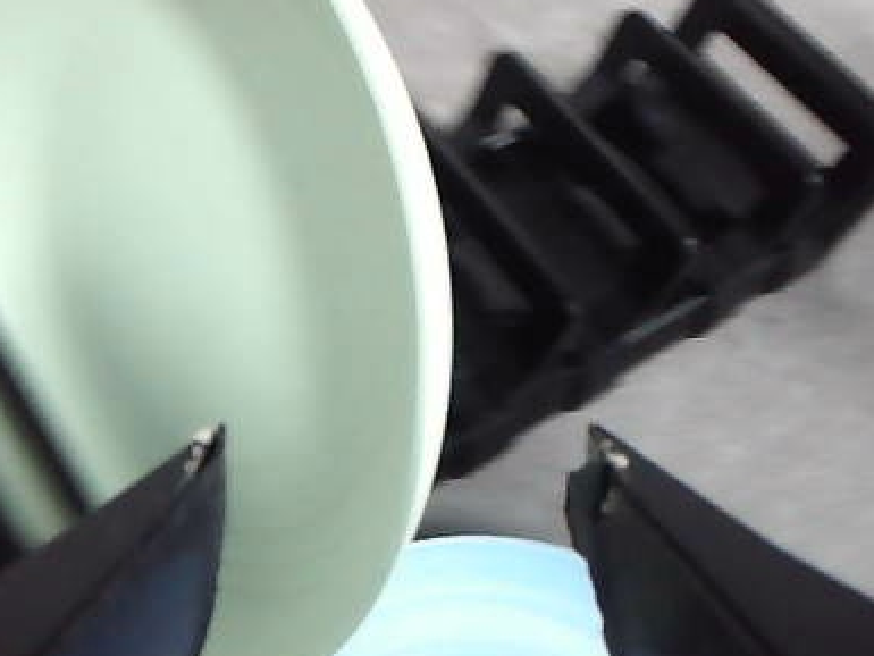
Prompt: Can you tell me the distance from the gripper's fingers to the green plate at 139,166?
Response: 15.9 centimeters

